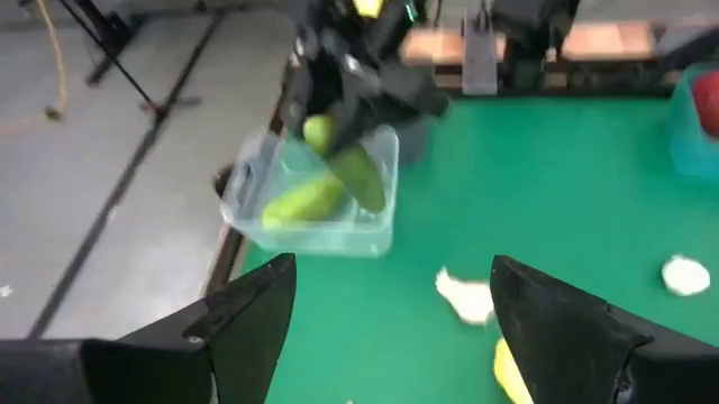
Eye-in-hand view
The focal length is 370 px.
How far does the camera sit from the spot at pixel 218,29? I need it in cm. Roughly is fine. 230 cm
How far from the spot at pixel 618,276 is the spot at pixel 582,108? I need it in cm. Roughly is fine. 25 cm
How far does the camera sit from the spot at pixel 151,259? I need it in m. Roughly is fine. 1.45 m
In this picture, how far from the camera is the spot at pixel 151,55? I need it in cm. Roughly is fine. 226 cm
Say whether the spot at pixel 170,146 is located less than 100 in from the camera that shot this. Yes
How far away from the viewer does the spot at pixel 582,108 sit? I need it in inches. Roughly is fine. 20 in
